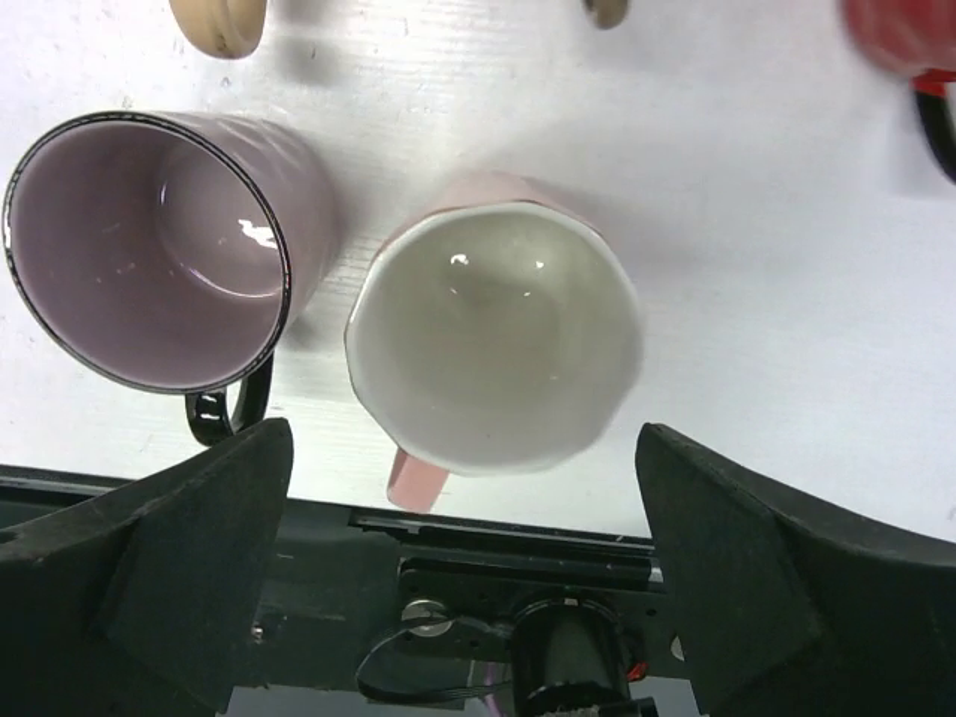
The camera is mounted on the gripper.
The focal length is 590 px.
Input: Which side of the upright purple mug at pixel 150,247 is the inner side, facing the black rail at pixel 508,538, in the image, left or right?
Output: Right
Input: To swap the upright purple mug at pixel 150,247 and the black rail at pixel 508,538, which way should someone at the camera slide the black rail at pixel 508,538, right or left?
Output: Left
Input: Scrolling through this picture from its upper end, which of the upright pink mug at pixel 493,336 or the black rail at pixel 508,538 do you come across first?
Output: The upright pink mug
